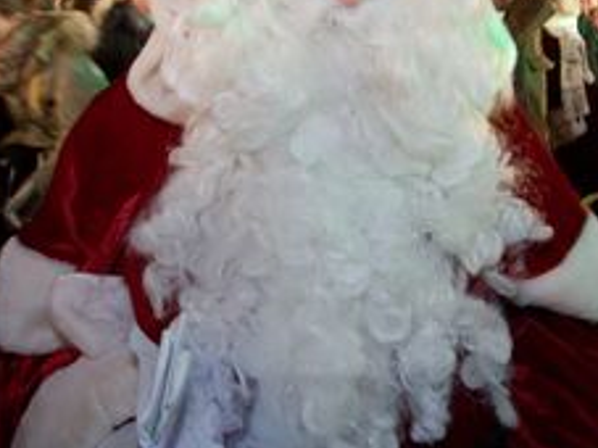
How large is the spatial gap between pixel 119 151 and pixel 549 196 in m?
0.71

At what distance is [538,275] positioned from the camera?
71.6 inches

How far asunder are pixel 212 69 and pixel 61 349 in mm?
499

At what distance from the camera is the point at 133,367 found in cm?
176

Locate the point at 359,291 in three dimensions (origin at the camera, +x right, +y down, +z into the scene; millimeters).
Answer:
(93, 100, 1736)

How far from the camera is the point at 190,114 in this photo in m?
1.88

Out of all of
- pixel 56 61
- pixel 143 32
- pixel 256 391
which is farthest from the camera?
pixel 143 32

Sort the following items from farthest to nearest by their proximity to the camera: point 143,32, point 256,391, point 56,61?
point 143,32 → point 56,61 → point 256,391

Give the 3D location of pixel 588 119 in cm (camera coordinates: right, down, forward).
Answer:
(128, -45, 489)

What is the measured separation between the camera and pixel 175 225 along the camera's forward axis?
177 centimetres

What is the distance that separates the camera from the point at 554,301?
1.81 meters

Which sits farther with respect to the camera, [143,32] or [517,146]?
[143,32]

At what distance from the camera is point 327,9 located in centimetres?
183

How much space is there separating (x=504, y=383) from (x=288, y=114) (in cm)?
56

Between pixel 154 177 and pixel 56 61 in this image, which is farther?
pixel 56 61

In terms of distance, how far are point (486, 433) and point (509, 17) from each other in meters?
2.29

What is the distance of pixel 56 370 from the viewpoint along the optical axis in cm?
187

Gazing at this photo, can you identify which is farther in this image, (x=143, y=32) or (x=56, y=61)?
(x=143, y=32)

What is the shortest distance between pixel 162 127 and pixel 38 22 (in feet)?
10.2

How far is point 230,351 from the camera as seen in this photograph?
69.1 inches

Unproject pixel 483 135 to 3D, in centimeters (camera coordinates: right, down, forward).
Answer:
(30, -14, 183)

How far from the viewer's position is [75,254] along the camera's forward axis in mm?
1866

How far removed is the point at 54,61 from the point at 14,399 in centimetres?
289
